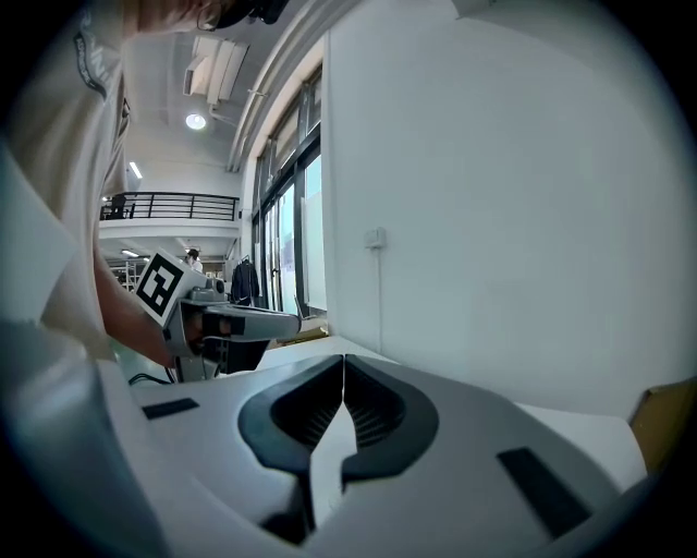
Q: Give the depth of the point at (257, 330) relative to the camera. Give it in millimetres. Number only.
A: 153
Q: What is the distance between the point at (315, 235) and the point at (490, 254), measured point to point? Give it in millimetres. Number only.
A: 1532
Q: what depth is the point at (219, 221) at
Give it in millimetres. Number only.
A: 3997
